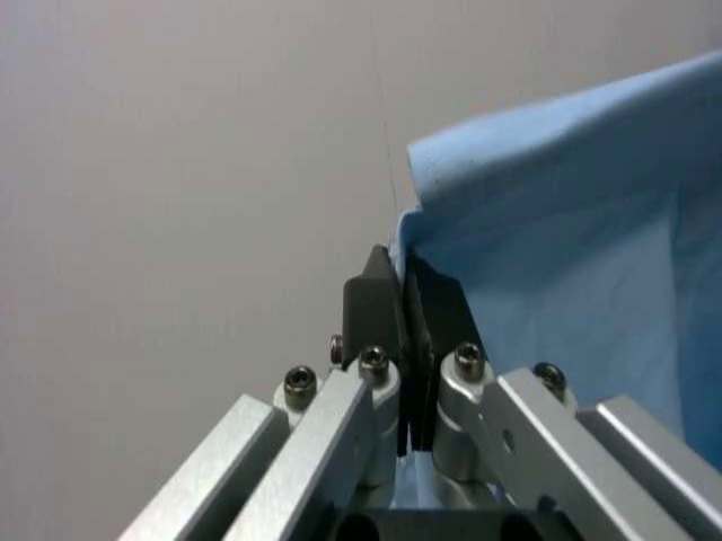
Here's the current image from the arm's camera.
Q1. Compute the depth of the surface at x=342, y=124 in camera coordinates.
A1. Depth: 62.5 centimeters.

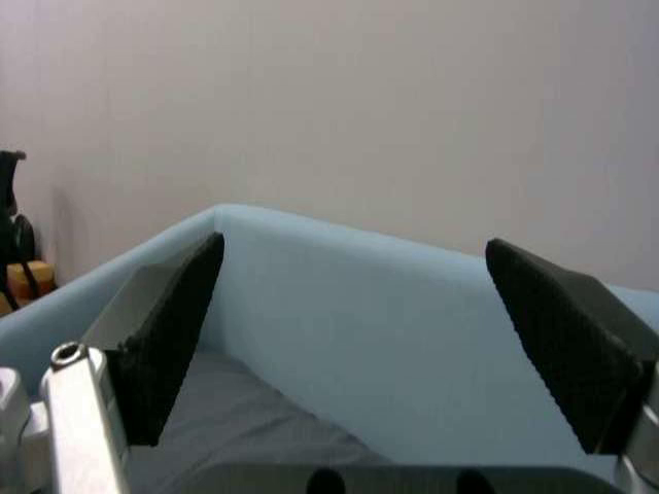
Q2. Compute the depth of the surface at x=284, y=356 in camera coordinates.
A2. Depth: 98.3 centimeters.

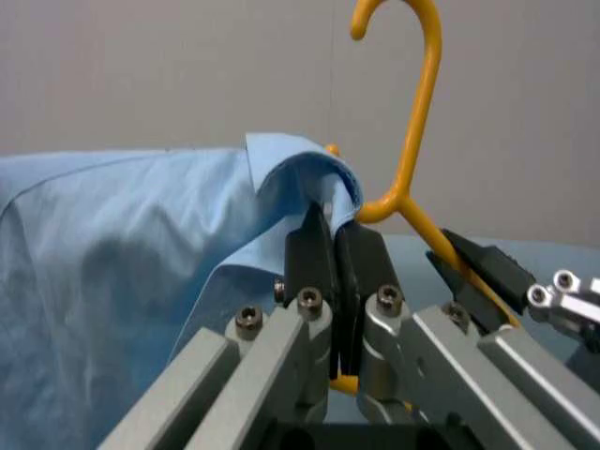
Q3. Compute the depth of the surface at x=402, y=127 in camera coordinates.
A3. Depth: 66.6 centimeters.

